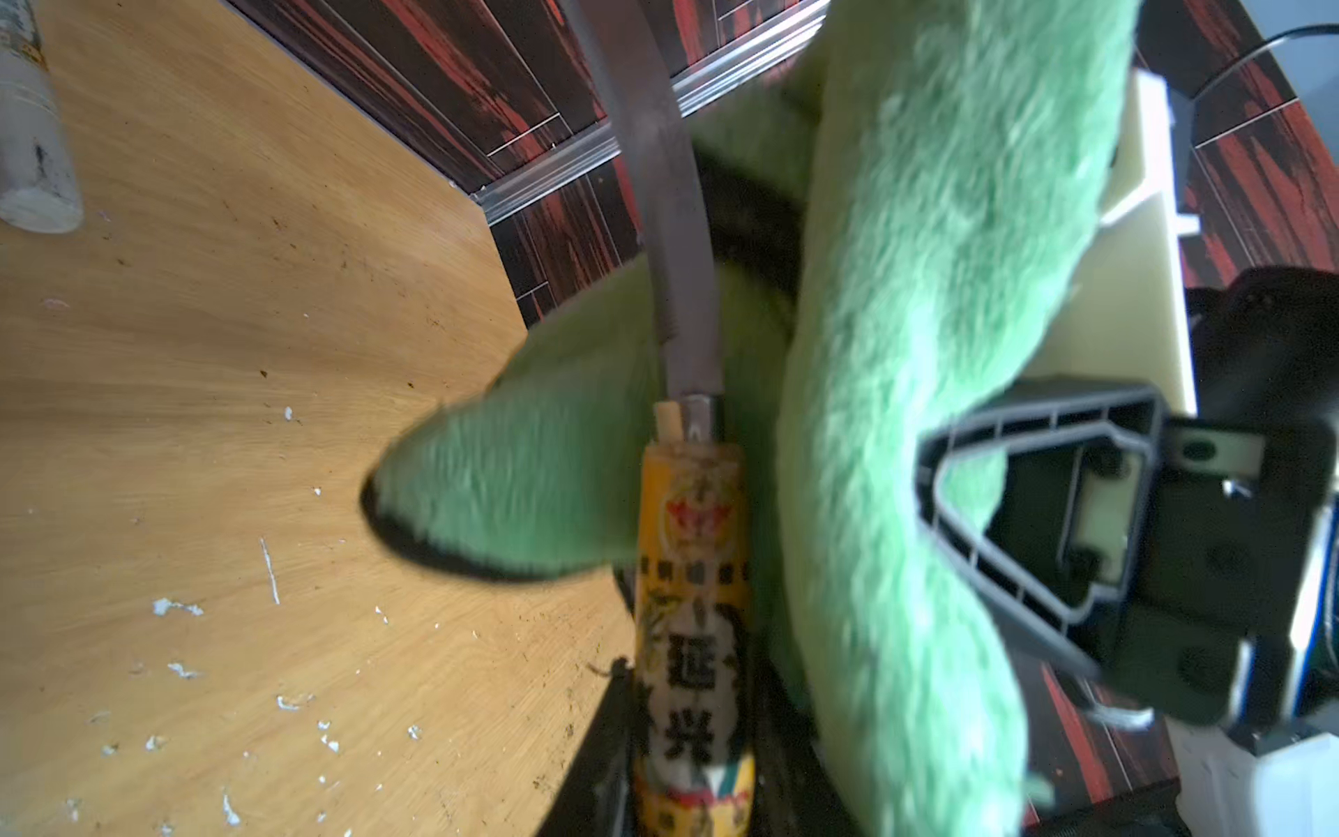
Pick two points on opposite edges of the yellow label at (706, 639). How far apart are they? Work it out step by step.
Physical size ≈ 1.6 cm
Endpoints: (638, 641), (748, 639)
Size in pixels = √((748 - 638)² + (641 - 639)²) = 110 px
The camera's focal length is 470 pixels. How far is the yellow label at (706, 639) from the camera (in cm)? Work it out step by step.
Distance = focal length × physical size / size in pixels = 470 × 1.6 / 110 = 6.8 cm
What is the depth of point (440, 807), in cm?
26.3
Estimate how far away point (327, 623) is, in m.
0.243
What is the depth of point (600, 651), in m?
0.490
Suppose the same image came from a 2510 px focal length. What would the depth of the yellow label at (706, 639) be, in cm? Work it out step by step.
Distance = focal length × physical size / size in pixels = 2510 × 1.6 / 110 = 36.5 cm
